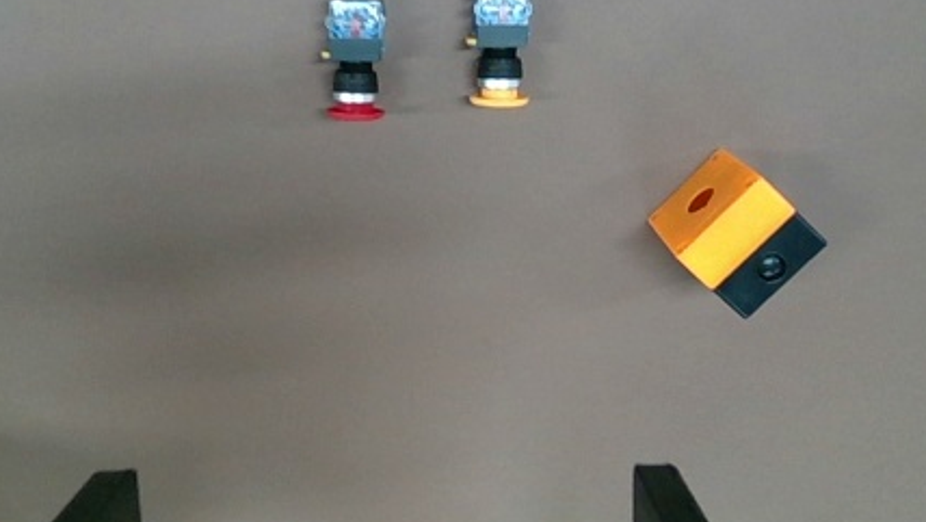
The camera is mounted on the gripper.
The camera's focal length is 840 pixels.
1. Sharing only one half of the picture, left or right, which half would mostly show the orange box at (734, 230)?
right
2. Sweeping your eyes left to right across the picture, which one do you see second, the red-capped button at (355, 57) or the yellow-capped button at (498, 48)?
the yellow-capped button
3. If you walked around to the far side and faced the camera, would the red-capped button at (355, 57) be on your right or left relative to the yellow-capped button at (498, 48)?
right
